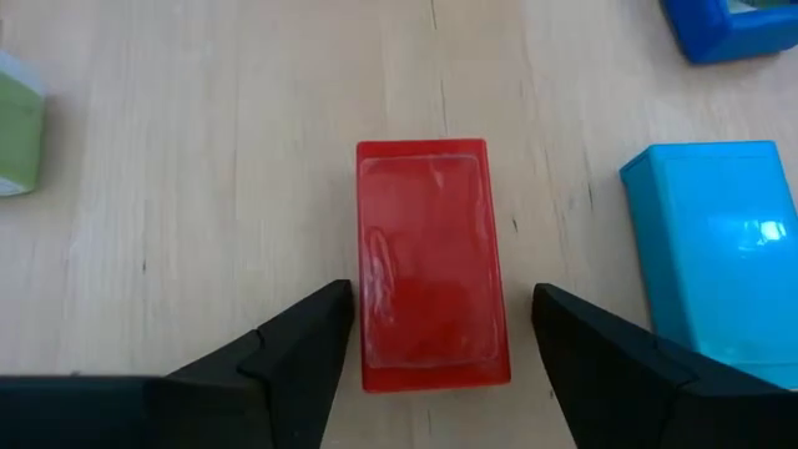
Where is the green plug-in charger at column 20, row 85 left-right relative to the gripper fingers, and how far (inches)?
4.6 in to the left
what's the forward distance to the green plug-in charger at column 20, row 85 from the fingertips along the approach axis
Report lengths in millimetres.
22 mm
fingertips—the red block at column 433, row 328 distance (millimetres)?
21 mm
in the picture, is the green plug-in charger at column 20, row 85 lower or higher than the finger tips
higher
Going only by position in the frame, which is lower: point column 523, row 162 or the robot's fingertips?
the robot's fingertips
